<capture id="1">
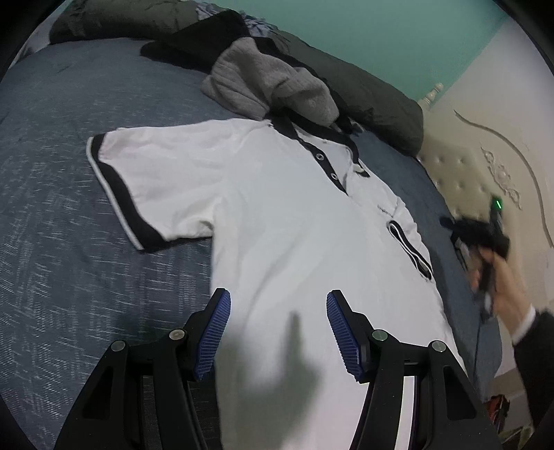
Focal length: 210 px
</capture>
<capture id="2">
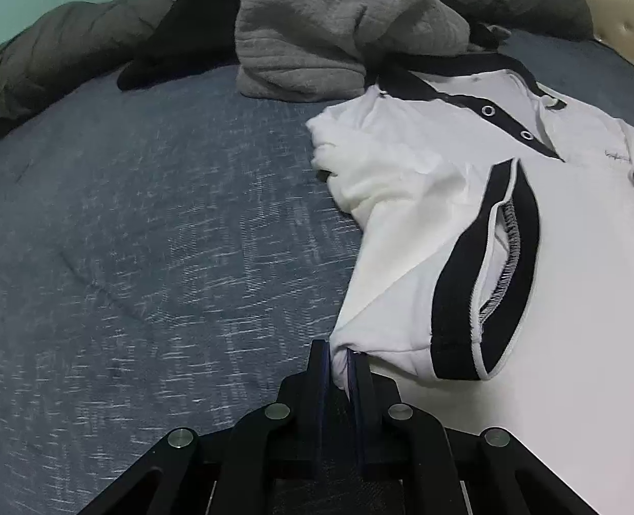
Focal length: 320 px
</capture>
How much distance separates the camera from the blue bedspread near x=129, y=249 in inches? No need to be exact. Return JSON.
{"answer_in": 8}
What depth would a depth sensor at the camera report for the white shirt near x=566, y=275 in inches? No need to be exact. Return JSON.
{"answer_in": 6}
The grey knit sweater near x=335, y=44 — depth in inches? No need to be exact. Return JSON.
{"answer_in": 11}
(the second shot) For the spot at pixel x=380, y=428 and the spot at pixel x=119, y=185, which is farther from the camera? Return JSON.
{"answer": "spot at pixel x=119, y=185"}
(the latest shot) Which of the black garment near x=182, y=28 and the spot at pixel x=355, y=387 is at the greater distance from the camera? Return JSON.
{"answer": "black garment near x=182, y=28"}
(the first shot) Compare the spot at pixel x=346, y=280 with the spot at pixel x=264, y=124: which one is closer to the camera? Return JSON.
{"answer": "spot at pixel x=346, y=280"}
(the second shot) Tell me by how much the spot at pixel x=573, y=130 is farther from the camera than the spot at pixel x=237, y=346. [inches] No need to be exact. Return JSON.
{"answer_in": 4}
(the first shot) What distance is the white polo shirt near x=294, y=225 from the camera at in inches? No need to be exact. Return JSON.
{"answer_in": 10}
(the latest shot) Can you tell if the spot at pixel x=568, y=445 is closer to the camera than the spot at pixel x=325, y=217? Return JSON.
{"answer": true}
